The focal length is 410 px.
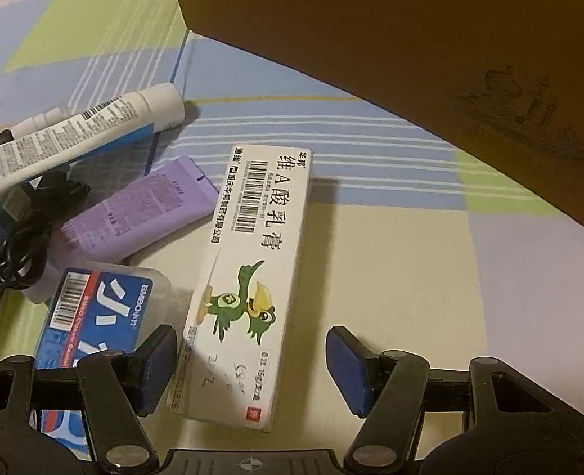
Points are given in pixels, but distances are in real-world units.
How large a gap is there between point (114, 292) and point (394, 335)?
118mm

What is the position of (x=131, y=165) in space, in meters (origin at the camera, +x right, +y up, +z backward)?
(-0.092, 0.042, -0.228)

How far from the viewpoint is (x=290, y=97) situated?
24.4cm

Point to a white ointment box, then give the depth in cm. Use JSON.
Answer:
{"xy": [251, 278], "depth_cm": 16.1}

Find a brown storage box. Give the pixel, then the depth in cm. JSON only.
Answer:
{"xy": [392, 31], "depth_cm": 18.2}

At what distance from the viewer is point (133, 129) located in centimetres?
21.5

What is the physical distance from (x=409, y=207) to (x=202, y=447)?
14.6 cm

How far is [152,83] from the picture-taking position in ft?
0.86

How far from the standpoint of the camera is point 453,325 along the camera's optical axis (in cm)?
17.4

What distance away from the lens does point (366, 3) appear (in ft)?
0.58

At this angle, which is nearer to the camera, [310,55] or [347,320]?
[347,320]

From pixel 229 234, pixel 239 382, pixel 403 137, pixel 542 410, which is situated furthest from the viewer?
pixel 403 137

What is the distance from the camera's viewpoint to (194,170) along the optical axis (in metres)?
0.22

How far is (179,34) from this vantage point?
0.951 ft

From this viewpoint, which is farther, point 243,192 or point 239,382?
point 243,192

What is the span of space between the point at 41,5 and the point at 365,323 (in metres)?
0.44

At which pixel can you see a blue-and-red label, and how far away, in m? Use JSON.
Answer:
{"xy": [99, 317], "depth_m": 0.152}

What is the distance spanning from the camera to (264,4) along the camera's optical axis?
0.22 m

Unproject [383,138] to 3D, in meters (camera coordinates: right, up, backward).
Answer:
(0.051, 0.055, -0.225)

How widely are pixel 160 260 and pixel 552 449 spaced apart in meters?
0.18
